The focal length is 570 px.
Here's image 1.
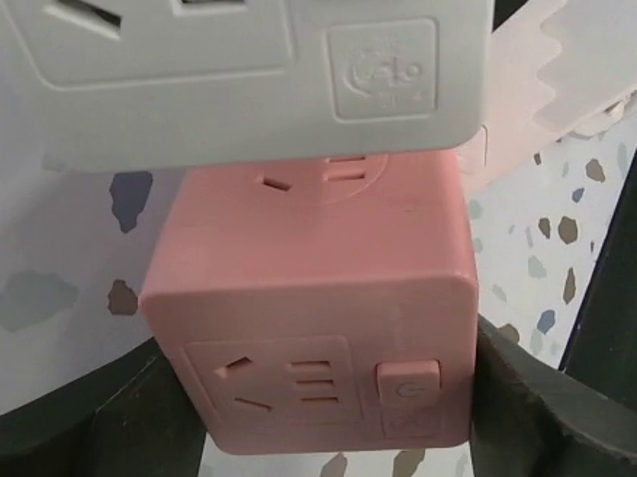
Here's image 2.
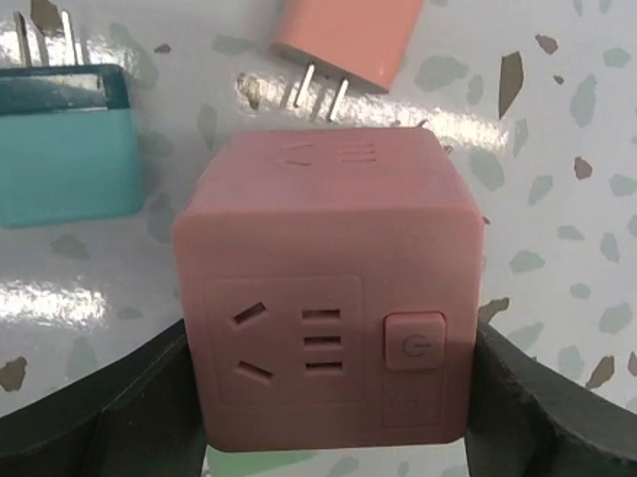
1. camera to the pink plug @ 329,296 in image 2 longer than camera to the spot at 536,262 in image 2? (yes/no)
no
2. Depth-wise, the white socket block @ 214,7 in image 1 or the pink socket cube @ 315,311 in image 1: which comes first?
the white socket block
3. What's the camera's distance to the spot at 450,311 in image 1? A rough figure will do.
4 in
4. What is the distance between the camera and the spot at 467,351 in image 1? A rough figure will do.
4 in
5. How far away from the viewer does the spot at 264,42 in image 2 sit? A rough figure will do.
8 in
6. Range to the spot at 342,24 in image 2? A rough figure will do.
7 in
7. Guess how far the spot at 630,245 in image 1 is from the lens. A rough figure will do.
13 in
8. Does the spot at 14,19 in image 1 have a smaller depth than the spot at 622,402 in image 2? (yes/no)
yes
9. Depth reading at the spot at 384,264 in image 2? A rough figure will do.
4 in
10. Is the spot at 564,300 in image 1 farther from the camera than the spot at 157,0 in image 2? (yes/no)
yes
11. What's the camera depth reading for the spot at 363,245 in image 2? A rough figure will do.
4 in
